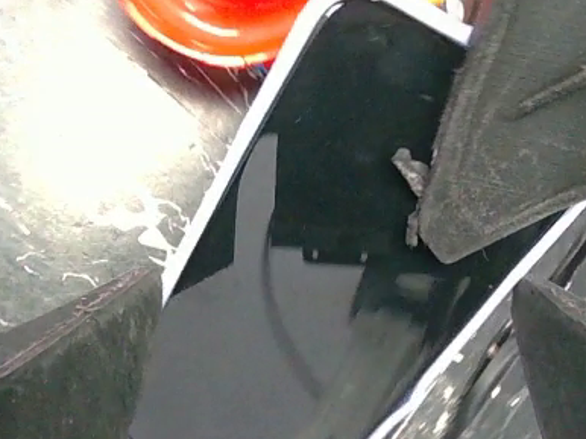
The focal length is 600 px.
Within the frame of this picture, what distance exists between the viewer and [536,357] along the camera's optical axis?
13.0cm

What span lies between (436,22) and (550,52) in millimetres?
22

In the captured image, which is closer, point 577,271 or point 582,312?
point 582,312

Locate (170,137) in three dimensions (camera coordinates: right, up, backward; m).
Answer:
(-0.055, 0.037, -0.274)

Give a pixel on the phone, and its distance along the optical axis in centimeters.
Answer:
(302, 278), 14.4 centimeters

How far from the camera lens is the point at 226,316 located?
0.150 m

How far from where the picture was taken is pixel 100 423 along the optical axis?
4.63 inches

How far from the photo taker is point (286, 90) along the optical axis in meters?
0.123

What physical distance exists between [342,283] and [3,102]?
18.7cm

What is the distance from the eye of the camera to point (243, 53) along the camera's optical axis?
0.778ft

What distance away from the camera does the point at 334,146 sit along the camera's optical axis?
0.419ft

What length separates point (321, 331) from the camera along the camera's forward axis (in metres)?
0.151

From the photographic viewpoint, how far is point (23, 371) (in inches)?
3.54

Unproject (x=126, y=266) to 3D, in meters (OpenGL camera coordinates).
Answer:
(-0.073, -0.021, -0.271)

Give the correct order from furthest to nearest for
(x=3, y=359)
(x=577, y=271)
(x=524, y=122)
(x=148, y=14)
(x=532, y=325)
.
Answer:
(x=577, y=271) → (x=148, y=14) → (x=532, y=325) → (x=524, y=122) → (x=3, y=359)

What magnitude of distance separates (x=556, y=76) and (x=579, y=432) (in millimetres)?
67

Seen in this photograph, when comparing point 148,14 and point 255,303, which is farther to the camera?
point 148,14

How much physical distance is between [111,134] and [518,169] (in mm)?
198
